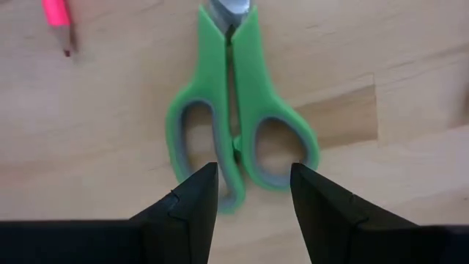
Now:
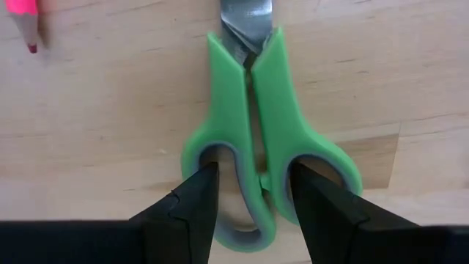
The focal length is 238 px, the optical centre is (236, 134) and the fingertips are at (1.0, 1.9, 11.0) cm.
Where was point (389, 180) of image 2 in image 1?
[377, 131]
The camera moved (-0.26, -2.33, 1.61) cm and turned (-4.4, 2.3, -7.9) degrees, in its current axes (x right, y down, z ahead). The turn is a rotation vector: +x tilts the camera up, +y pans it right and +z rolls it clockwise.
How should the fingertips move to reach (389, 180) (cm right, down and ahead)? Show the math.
In image 1: (377, 131)
Lens distortion: small
Corrected for the turn = (377, 131) rotated by (4.4, -2.3, 7.9) degrees = (365, 131)
Shift in y = 131 - 180 = -49 px
Pixels from centre = 131 - 134 = -3 px
Depth = (focal length * move down - pixels from centre * move ahead) / shift = (238 * (-2.33) - (-3) * 1.61) / (-49) = (-554.54 - (-4.83)) / (-49) = -549.71 / (-49) = 11.2 cm
Right of the camera = (x - centre x) * depth / focal length = (389 - 236) * 11.2 / 238 = 7.2 cm
Down from the camera = (y - centre y) * depth / focal length = (180 - 134) * 11.2 / 238 = 2.2 cm
Offset = (right, down, depth) - fingertips = (7.2, 2.2, 11.2) - (1.0, 1.9, 11.0) = (6.2, 0.3, 0.2) cm
Between the fingers? no
